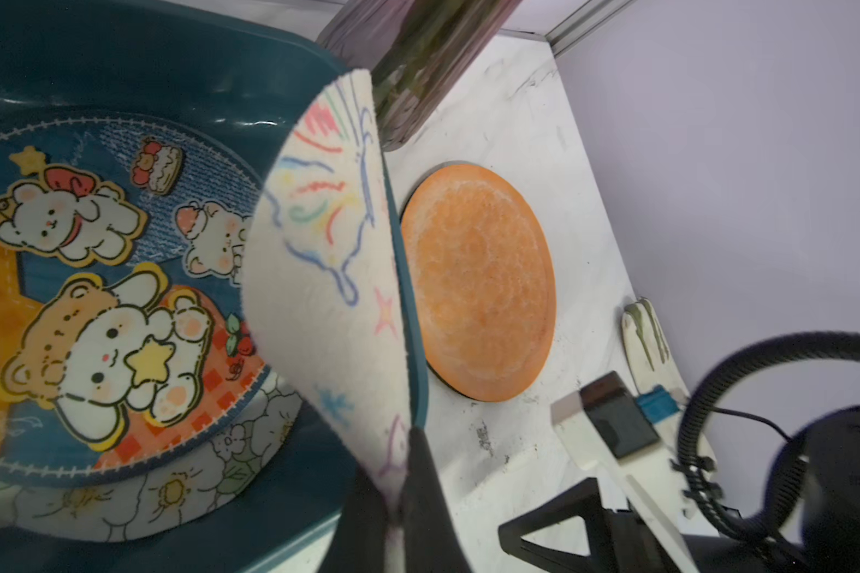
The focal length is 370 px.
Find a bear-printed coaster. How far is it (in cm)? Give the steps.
Location: (70, 360)
Endpoints: (75, 112), (75, 486)
Apparent size = 486 - 112 = 374 px
Physical size ≈ 17.3 cm
Depth = focal length · physical size / apparent size = 370 · 17.3 / 374 = 17.1 cm
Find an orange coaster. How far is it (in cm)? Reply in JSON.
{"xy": [474, 242], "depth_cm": 35.9}
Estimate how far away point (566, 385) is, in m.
0.394
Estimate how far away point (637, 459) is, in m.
0.193
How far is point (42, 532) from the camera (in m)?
0.156
